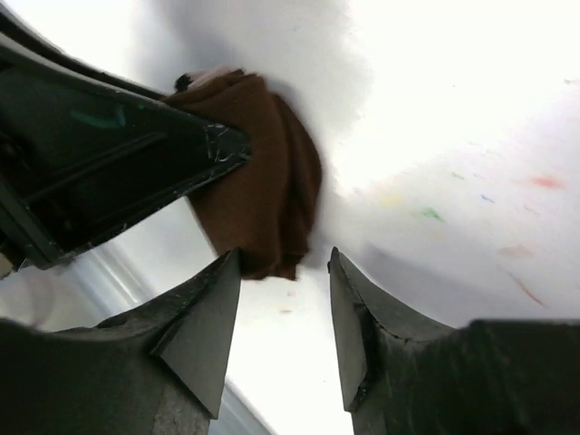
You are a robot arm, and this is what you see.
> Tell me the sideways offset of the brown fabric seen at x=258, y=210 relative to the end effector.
1.1 cm to the left or so.
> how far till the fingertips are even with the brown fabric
The brown fabric: 1.4 cm.
